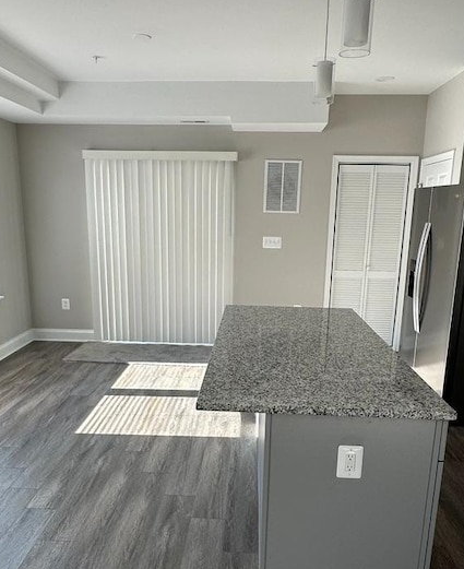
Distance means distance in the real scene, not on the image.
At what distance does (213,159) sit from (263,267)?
4.28 ft

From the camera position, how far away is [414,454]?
1451 millimetres

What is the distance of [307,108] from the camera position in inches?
154

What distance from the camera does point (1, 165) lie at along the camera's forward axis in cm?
428

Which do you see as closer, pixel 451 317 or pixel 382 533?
pixel 382 533

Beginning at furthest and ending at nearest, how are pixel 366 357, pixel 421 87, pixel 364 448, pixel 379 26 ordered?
pixel 421 87 > pixel 379 26 > pixel 366 357 > pixel 364 448

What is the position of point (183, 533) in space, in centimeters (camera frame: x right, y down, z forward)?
(-24, 124, 203)

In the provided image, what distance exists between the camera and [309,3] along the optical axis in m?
2.36

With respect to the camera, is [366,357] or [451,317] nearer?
[366,357]

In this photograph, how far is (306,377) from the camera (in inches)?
64.9

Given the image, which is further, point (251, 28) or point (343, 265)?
point (343, 265)

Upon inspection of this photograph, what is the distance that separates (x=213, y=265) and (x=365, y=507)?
341cm

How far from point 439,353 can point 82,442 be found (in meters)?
2.68

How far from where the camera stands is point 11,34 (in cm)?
288

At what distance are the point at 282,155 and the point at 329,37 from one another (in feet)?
5.37

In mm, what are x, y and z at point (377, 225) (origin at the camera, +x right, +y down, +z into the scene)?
(1595, -649, 4484)

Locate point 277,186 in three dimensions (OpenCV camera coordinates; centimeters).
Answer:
(50, -108, 447)

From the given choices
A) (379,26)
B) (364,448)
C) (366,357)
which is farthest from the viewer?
(379,26)

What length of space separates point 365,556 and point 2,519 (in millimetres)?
1798

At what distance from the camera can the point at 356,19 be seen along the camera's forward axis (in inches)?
60.2

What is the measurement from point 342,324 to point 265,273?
7.26 ft

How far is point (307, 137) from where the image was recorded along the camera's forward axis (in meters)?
4.36

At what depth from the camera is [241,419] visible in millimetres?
3209
